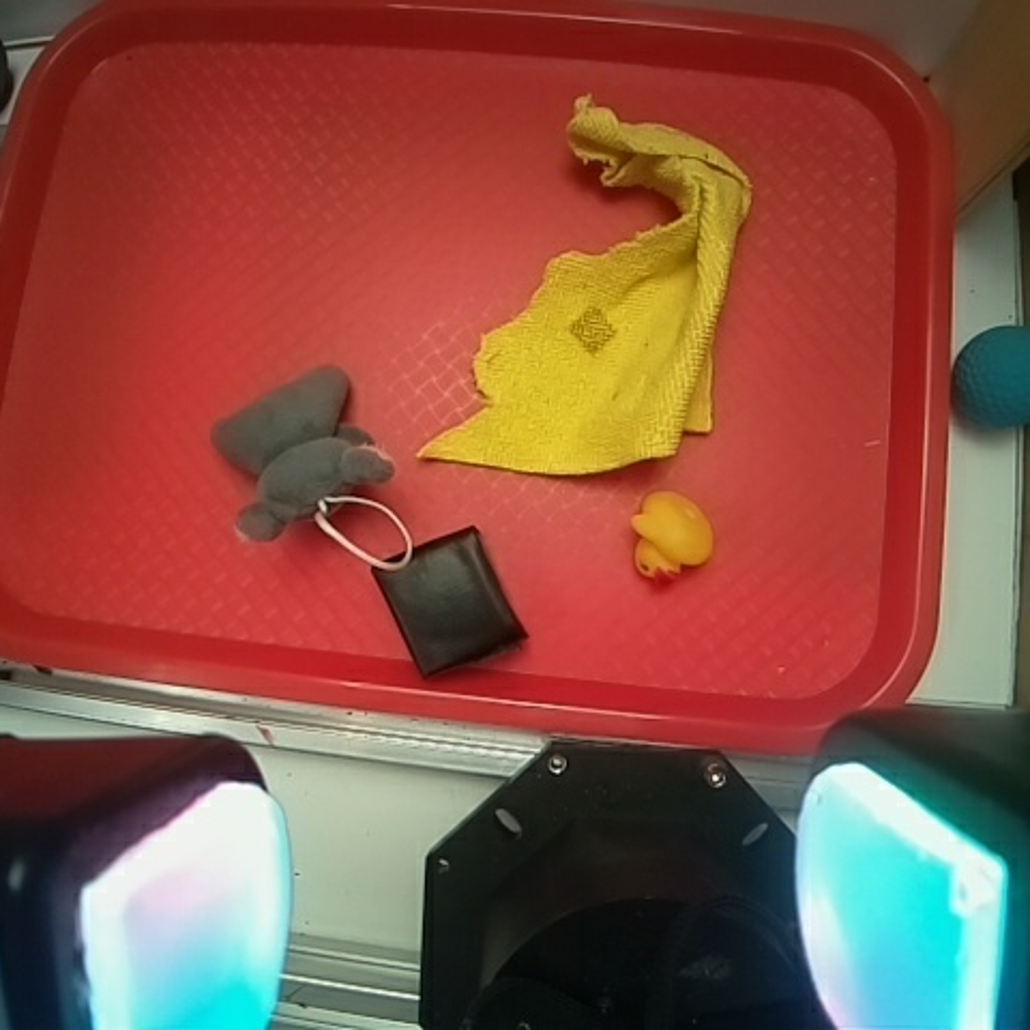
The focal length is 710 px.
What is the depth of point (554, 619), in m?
0.282
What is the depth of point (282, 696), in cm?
27.5
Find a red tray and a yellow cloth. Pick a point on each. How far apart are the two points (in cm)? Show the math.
Red tray: at (127, 623), depth: about 28.7 cm
Yellow cloth: at (616, 355), depth: about 28.8 cm
Offset across the image: about 23.0 cm
Depth offset = 28.8 - 28.7 = 0.1 cm
Straight-line distance = sqrt(offset across the image^2 + depth offset^2) = sqrt(23.0^2 + 0.1^2) = 23.0 cm
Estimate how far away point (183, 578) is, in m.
0.288
